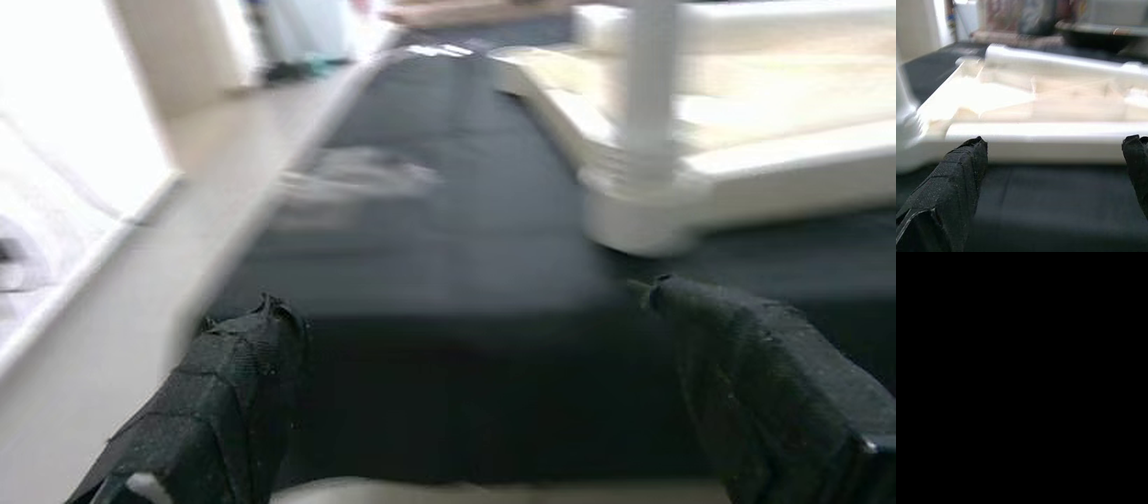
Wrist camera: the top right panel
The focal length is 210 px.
* **depth to pixel [959, 85] (centimetres):** 41.2
* **measured depth of pixel [1147, 47] (centimetres):** 85.6
* **lens-to-pixel [1108, 198] distance (centimetres):** 22.2
* **pixel [942, 130] depth (centimetres):** 25.7
* **pixel [1029, 224] depth (centimetres):** 19.9
* **depth of pixel [1132, 152] (centimetres):** 9.0
* **3D distance between pixel [1132, 152] and pixel [942, 130] (centimetres):** 22.0
